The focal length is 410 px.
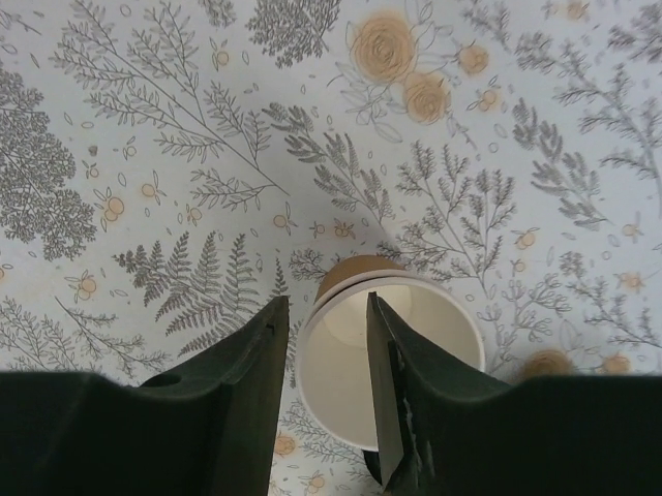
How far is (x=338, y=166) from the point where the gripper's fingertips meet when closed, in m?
0.141

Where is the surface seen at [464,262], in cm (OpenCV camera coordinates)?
(9.4, 0.7, 28.6)

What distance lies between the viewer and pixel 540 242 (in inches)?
11.24

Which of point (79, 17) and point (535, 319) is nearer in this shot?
point (79, 17)

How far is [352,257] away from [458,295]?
0.083 meters

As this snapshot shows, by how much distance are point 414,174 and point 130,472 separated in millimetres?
254

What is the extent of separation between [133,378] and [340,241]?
181mm

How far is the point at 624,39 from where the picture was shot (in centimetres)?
25.9

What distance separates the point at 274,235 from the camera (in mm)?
276

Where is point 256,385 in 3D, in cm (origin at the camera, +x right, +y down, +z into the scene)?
(-1.6, 2.8, 8.5)

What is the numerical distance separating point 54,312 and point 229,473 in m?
0.276

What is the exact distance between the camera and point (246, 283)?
0.927 feet

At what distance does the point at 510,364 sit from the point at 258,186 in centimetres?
22.7

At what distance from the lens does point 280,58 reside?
0.252m

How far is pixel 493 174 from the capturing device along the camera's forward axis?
0.898ft

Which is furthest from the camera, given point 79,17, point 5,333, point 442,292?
point 5,333

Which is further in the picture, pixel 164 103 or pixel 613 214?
pixel 613 214

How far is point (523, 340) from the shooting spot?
0.302m

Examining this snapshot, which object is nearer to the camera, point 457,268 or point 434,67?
point 434,67

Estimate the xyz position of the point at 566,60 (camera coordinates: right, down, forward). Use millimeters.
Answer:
(152, -124, 260)

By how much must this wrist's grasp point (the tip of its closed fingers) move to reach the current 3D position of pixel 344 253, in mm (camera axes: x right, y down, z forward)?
(11, -18, 132)

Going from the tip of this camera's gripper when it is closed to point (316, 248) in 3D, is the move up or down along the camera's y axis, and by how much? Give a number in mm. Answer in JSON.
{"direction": "up", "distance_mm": 22}

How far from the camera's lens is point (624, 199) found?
282 millimetres

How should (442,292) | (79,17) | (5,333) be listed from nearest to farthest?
(442,292)
(79,17)
(5,333)

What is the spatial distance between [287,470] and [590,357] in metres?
0.250

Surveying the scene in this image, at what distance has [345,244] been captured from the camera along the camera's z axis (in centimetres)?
28.0

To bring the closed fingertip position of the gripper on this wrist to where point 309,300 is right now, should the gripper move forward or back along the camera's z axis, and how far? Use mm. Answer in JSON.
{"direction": "forward", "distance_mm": 138}
